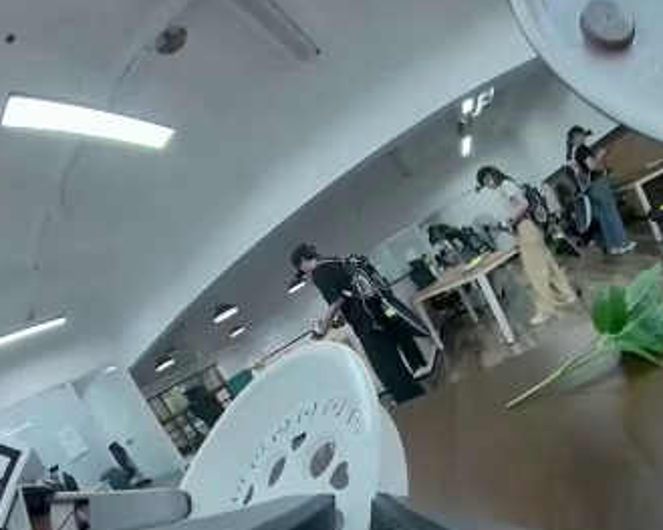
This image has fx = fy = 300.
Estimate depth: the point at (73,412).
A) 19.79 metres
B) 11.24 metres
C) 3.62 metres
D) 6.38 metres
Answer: C
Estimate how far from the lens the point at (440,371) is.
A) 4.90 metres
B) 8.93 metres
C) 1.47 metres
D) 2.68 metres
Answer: D
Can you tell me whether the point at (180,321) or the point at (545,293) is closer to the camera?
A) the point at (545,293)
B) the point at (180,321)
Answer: A
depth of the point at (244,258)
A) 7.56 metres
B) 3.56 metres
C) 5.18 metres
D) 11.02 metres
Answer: B
